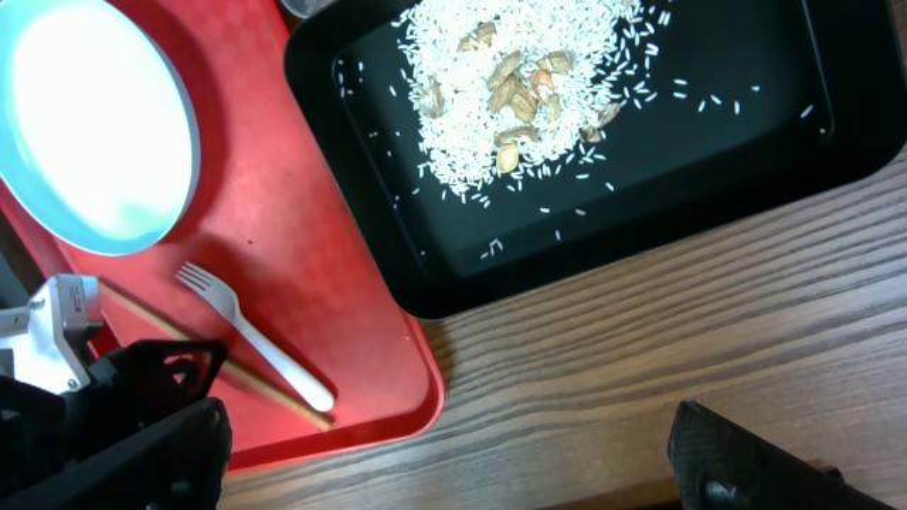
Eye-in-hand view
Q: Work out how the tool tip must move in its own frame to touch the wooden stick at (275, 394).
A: Left by 14.6 cm, then down by 19.4 cm, then forward by 22.5 cm.
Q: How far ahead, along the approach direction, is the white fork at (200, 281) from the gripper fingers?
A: 24.6 cm.
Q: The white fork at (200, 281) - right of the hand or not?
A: No.
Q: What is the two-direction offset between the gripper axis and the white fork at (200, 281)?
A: Left by 19.8 cm, then down by 9.8 cm.
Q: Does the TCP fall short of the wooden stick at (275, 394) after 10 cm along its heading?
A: Yes.
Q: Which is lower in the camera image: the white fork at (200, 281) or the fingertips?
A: The fingertips.
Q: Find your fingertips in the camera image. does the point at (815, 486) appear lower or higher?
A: Lower.
